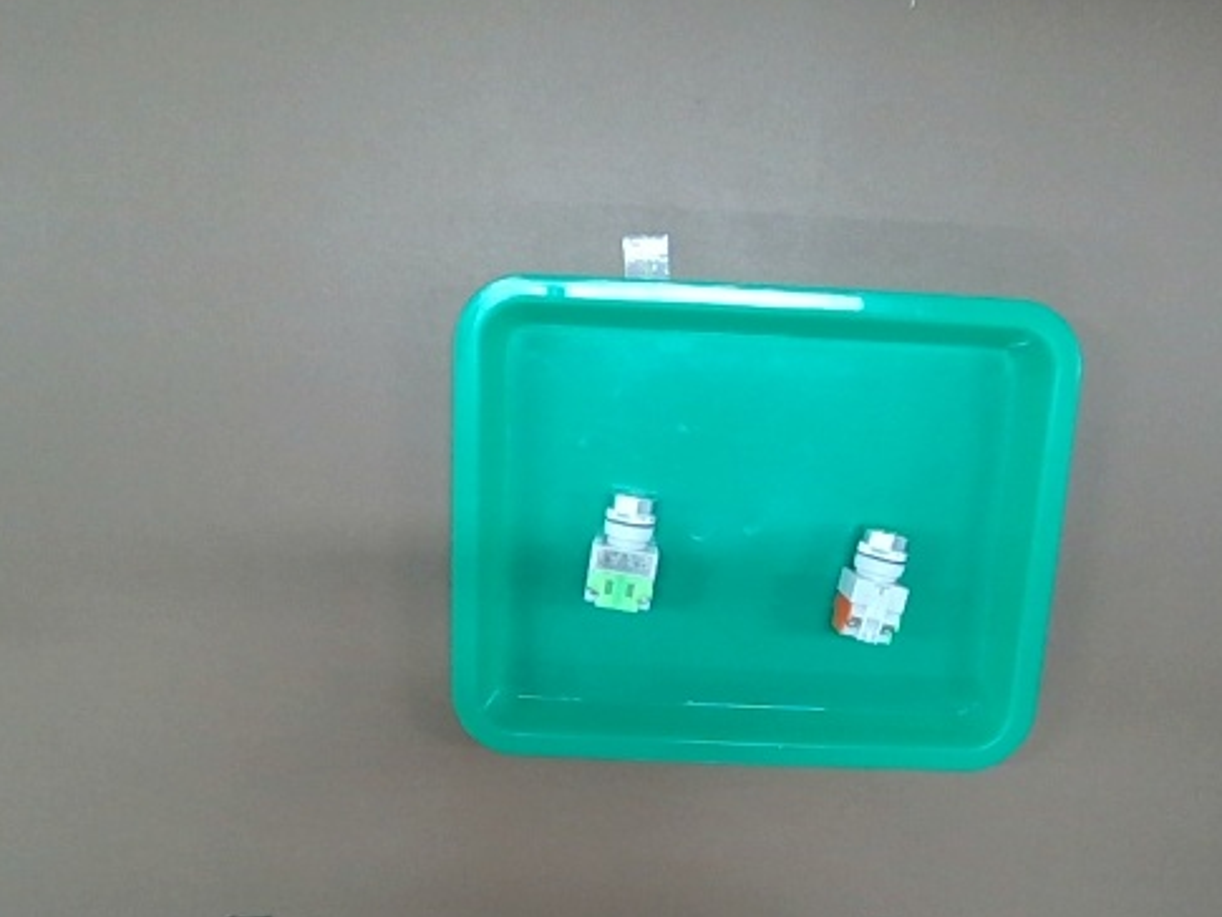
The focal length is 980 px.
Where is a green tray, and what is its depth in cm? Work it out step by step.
Pixel: (764, 691)
Edges: (452, 491), (1063, 520)
Size in the image = sqrt((1063 - 452)^2 + (520 - 491)^2) = 612 px
Actual size: about 33.4 cm
Depth = focal length * actual size / size in the image = 980 * 33.4 / 612 = 53.5 cm
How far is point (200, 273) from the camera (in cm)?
52.9
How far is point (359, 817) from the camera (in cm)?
59.6
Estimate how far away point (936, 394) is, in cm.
54.7
